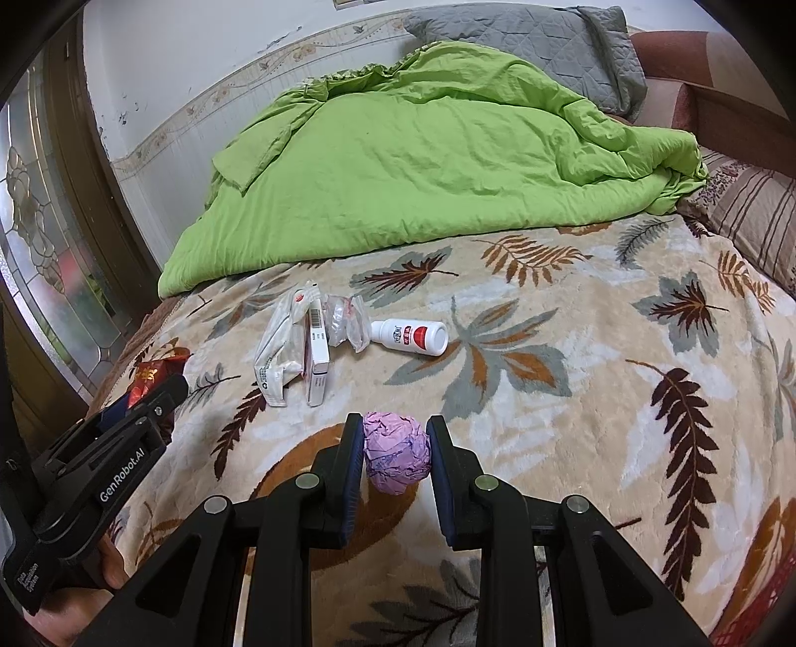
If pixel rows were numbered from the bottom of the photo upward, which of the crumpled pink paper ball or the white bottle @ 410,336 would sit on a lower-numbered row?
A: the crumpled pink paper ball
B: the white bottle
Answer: A: the crumpled pink paper ball
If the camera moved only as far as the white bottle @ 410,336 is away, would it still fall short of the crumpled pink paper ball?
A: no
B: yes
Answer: A: no
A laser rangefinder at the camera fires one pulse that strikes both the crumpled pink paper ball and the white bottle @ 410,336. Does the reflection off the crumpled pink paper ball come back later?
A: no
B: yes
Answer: A: no
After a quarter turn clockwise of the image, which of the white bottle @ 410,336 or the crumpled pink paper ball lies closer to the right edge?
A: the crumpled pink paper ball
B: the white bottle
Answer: B: the white bottle
